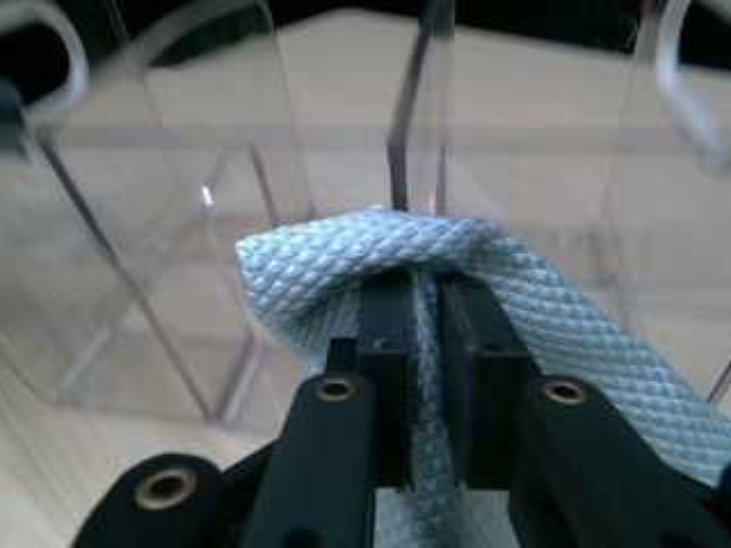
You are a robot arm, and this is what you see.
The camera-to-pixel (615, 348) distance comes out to 9.7 cm.
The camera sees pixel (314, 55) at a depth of 53.1 cm.
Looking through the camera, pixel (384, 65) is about 49.1 cm away.
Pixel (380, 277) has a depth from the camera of 9.8 cm.
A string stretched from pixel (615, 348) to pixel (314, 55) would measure 51.1 cm.
